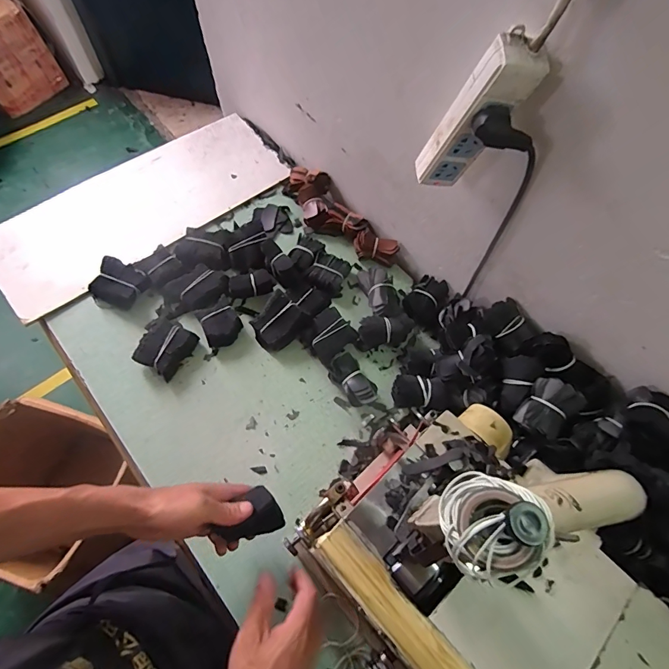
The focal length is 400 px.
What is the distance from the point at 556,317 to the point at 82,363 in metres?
0.698

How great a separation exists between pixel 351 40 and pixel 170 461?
0.642 m

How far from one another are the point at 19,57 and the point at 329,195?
2059mm

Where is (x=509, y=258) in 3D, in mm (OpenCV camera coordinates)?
(235, -102, 547)

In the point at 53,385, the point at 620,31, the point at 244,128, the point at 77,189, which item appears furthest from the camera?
the point at 53,385

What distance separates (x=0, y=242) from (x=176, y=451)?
1.634 feet

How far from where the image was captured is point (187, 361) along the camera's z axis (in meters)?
0.629

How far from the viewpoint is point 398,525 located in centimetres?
41.3

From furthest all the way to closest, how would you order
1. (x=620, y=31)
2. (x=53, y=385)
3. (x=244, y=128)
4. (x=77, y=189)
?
1. (x=53, y=385)
2. (x=244, y=128)
3. (x=77, y=189)
4. (x=620, y=31)

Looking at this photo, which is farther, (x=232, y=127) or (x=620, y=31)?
(x=232, y=127)

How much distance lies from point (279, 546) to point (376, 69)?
0.664m

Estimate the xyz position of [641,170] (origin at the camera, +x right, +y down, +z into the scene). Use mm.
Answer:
(290, -155, 385)

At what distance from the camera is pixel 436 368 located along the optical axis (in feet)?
1.938

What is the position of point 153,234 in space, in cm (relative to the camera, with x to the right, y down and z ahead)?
(-32.2, -17.9, 71.8)

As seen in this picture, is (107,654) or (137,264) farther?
(137,264)

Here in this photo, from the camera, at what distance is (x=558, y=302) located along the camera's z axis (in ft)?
1.734

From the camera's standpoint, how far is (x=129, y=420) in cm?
58.8

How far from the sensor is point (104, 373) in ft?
2.022

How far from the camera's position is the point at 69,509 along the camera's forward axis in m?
0.367

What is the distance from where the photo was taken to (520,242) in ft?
1.709

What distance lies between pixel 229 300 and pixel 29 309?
1.046 ft

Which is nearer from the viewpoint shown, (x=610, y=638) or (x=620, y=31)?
(x=620, y=31)

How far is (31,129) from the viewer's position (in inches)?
76.65
